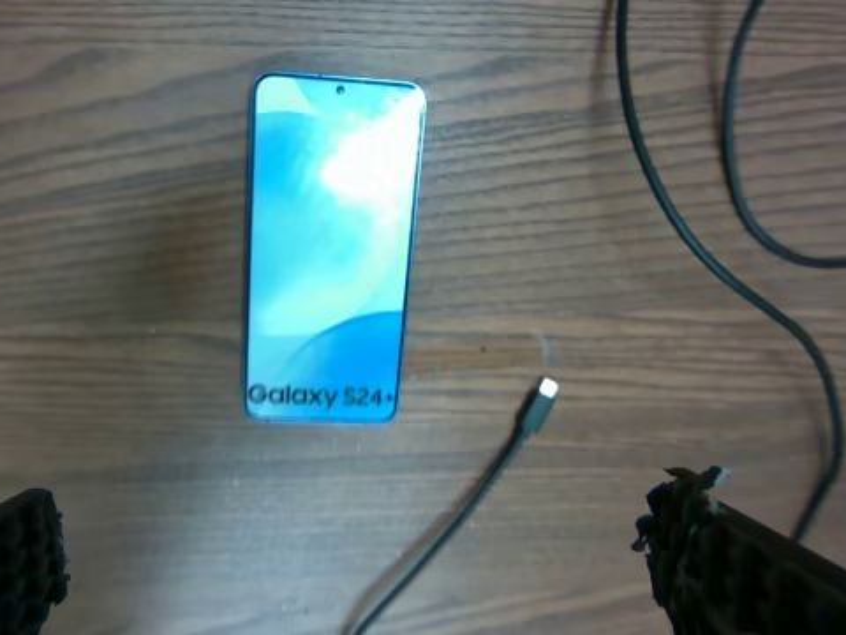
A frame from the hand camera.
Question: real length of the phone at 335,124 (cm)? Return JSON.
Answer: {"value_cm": 15.6}

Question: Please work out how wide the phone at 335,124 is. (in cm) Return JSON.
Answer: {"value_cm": 7.4}

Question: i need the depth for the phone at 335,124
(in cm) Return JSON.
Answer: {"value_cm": 24.8}

